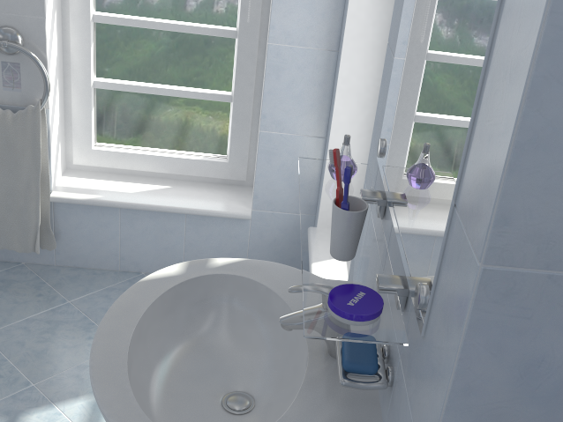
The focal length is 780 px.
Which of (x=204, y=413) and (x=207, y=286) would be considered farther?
(x=207, y=286)

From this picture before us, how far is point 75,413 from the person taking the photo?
2.47 metres

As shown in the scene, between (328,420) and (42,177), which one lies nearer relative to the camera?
(328,420)

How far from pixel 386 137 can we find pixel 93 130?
185 centimetres

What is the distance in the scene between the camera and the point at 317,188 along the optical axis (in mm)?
1517

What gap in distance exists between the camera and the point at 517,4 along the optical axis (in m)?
0.82

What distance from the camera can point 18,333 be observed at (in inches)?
110

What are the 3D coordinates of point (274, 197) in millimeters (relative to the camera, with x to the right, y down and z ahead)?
(-25, -51, 3042)

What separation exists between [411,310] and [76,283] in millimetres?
2152

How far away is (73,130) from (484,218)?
250 cm

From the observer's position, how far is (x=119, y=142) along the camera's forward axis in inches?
124

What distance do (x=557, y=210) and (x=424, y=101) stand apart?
0.43 m

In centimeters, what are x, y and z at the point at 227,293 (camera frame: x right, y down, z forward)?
(-12, 18, 173)

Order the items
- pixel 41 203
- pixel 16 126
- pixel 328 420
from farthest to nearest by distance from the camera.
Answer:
pixel 41 203 → pixel 16 126 → pixel 328 420

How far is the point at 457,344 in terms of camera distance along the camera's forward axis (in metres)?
0.93

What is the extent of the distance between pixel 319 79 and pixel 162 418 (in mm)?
1645

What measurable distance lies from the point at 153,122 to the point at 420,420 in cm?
226

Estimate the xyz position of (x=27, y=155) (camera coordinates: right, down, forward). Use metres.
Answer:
(-0.91, -0.20, 2.88)

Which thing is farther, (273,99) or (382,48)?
(273,99)

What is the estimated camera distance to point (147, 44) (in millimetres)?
2976

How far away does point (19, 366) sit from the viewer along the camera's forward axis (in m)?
2.64

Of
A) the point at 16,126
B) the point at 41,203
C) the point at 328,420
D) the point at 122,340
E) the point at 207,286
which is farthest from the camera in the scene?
the point at 41,203

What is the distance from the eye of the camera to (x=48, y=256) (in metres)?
3.17
